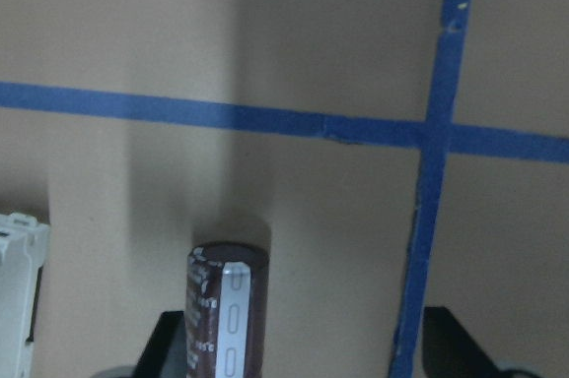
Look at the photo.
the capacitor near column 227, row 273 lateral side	left
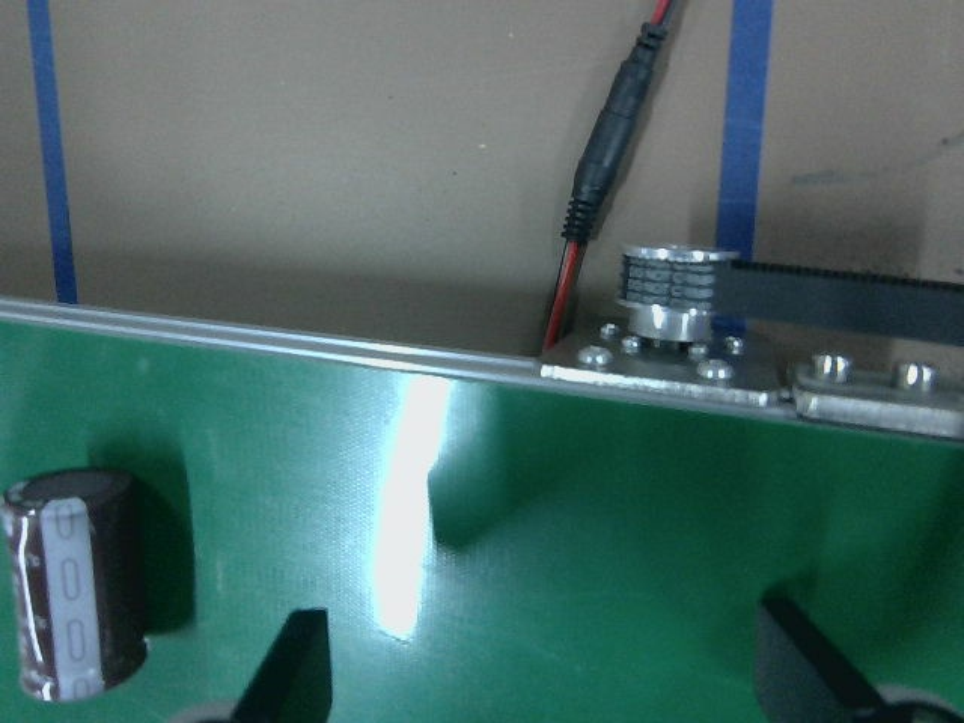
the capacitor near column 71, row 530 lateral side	left
